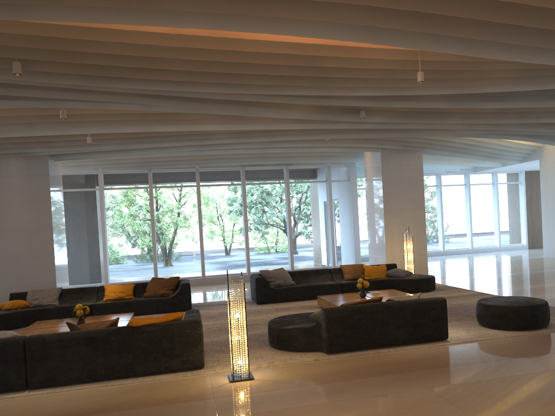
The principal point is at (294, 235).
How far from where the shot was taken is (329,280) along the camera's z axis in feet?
35.8

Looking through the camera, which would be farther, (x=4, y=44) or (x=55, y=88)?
(x=55, y=88)

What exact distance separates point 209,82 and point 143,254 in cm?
885

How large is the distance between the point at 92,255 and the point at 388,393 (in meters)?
11.6

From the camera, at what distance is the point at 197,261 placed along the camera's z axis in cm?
1464

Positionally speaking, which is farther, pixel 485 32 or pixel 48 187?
pixel 48 187

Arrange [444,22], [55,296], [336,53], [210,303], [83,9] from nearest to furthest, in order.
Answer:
[83,9] → [444,22] → [336,53] → [55,296] → [210,303]

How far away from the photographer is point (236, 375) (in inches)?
208

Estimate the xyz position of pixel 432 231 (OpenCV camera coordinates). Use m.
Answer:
(5.97, -0.20, 20.69)

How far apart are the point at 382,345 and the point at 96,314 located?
19.4ft

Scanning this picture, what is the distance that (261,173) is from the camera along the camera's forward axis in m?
15.1

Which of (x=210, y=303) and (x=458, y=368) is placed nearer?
(x=458, y=368)

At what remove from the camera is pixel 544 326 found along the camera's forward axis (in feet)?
21.7

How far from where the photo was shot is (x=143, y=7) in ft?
13.7

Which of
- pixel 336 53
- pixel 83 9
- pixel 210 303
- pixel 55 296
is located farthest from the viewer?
pixel 210 303

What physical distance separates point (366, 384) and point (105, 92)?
5.15 meters

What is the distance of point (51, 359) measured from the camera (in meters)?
5.19

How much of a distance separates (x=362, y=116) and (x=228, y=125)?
250 centimetres

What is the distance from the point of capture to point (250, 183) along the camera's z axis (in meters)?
14.9

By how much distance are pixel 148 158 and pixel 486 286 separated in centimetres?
947

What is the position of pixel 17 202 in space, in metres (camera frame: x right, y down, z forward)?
(-6.39, -0.77, 11.10)

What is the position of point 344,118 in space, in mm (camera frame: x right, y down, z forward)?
(910, -2125, 8698)

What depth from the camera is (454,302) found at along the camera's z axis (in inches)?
357
